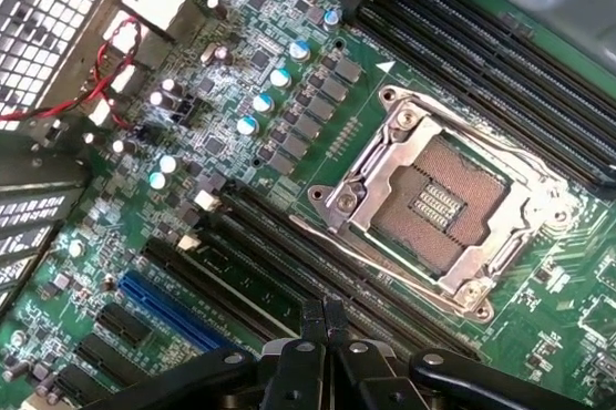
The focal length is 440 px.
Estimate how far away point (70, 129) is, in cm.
20.4
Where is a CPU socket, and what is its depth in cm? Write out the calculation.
Pixel: (439, 202)
Endpoints: (361, 153), (519, 252)
Size in the image = sqrt((519 - 361)^2 + (252 - 153)^2) = 186 px
True size ≈ 8.2 cm
Depth = focal length * true size / size in the image = 440 * 8.2 / 186 = 19.4 cm
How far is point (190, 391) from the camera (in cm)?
9.0
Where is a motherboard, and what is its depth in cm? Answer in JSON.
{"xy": [355, 130], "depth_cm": 20.1}
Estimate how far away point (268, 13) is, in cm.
20.2
